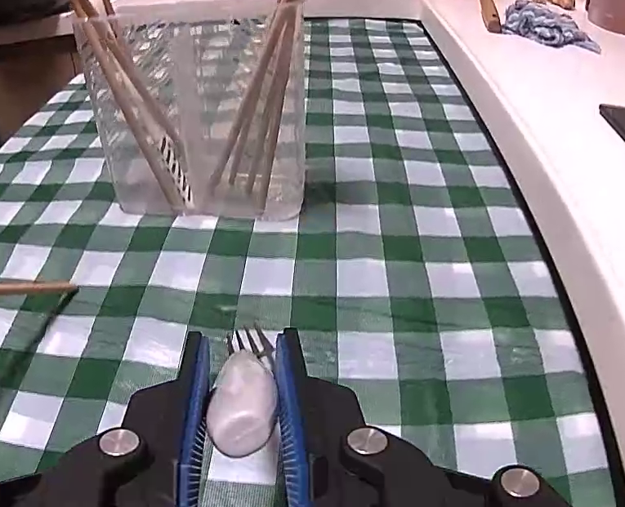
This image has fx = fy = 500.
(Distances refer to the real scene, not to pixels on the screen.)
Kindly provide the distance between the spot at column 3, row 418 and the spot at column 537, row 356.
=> 0.294 m
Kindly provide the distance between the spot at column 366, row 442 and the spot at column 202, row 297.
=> 0.226 m
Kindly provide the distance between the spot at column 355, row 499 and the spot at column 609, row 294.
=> 0.209 m
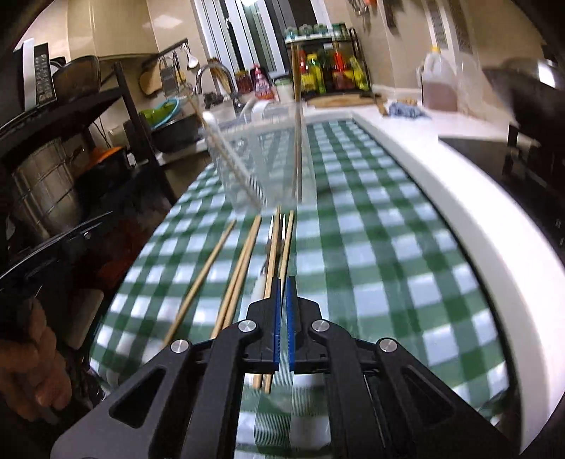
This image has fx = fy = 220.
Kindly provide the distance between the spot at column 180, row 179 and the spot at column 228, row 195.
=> 0.660 m
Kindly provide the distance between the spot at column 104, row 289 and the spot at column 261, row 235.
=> 0.657 m
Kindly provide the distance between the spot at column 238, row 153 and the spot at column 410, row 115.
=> 0.488 m
